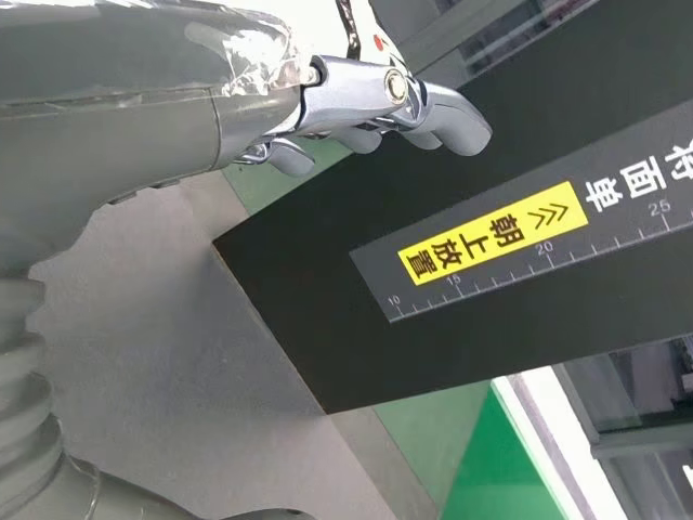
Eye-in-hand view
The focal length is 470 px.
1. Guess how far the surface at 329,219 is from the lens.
235 mm
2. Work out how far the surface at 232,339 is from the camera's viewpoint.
263 mm
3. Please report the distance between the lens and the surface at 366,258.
233 mm
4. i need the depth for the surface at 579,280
189 mm
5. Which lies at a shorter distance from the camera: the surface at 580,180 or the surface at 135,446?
the surface at 580,180
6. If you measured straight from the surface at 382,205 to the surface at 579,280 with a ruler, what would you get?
91 mm
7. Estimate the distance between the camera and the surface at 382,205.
218 mm
